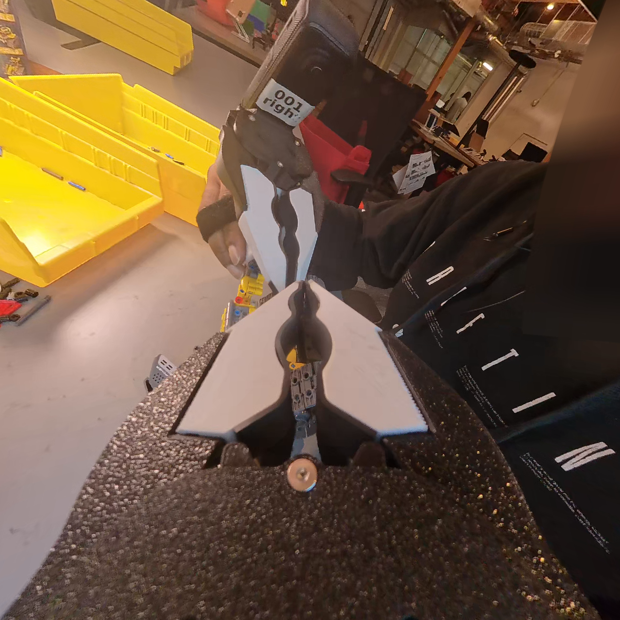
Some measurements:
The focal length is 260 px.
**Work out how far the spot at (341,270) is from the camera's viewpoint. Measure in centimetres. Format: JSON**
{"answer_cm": 45.0}

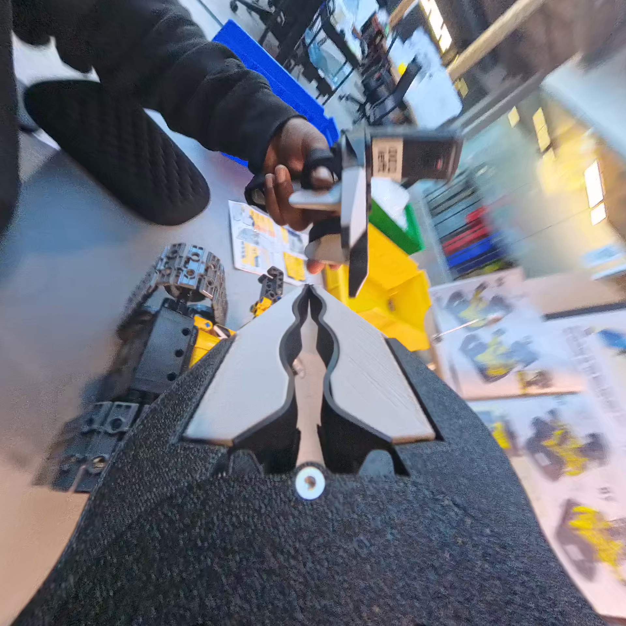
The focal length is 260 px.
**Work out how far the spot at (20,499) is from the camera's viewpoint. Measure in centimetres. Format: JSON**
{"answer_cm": 17.4}

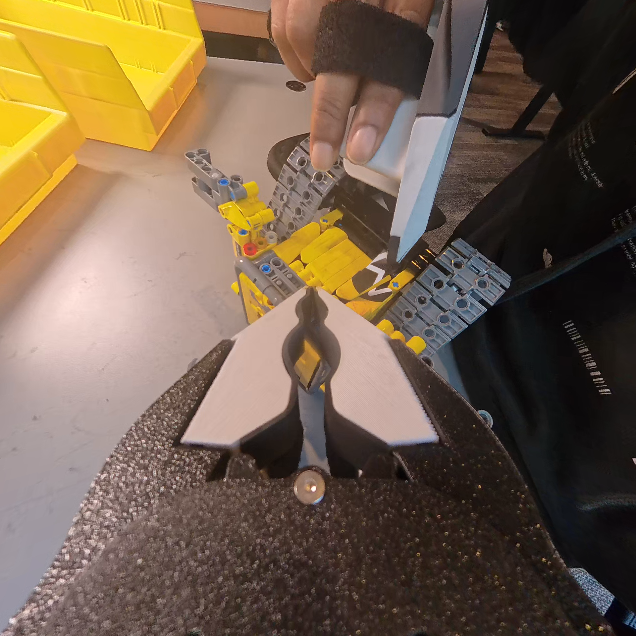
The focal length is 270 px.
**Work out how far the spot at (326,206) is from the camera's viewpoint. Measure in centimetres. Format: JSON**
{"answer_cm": 18.8}

